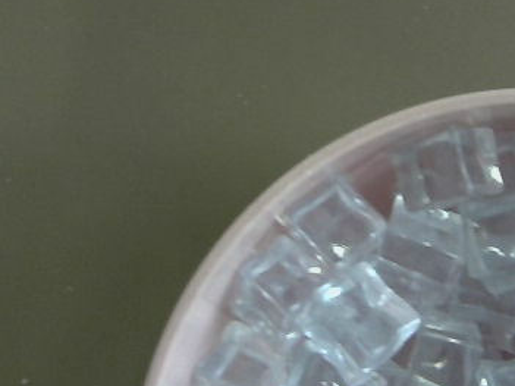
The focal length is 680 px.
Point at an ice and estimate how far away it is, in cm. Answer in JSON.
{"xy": [355, 319], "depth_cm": 20.0}
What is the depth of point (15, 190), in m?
0.265
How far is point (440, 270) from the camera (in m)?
0.204
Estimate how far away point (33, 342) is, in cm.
26.4
